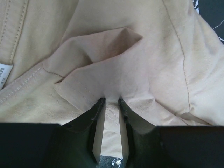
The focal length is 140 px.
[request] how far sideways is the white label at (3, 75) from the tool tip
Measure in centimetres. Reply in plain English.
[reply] 8.2 cm to the left or so.
